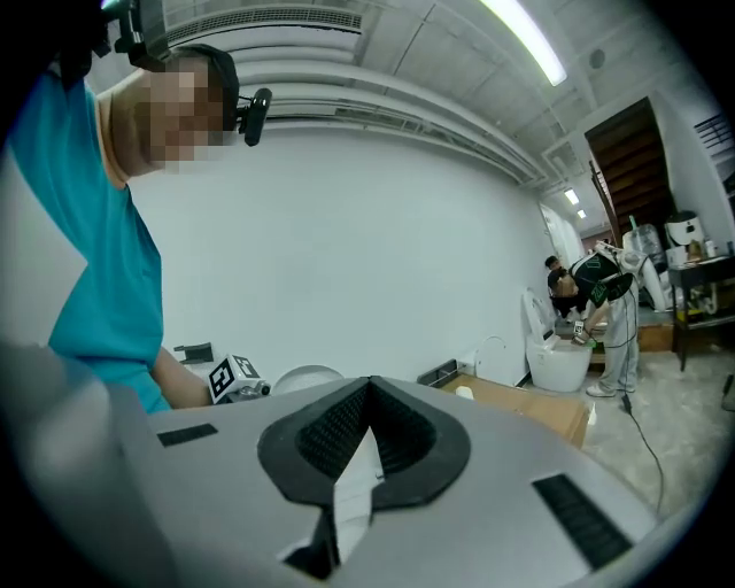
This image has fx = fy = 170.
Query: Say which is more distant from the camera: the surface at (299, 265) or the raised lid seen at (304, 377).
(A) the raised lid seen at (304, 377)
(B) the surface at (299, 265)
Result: (B) the surface at (299, 265)
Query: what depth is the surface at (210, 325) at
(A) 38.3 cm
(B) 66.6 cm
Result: (B) 66.6 cm
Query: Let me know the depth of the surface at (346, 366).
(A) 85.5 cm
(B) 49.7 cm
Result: (A) 85.5 cm
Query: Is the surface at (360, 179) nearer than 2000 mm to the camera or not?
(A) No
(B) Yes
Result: (B) Yes
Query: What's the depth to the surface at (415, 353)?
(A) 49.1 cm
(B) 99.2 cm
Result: (B) 99.2 cm
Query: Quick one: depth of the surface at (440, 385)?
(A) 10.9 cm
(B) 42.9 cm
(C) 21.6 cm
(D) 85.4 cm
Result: (D) 85.4 cm
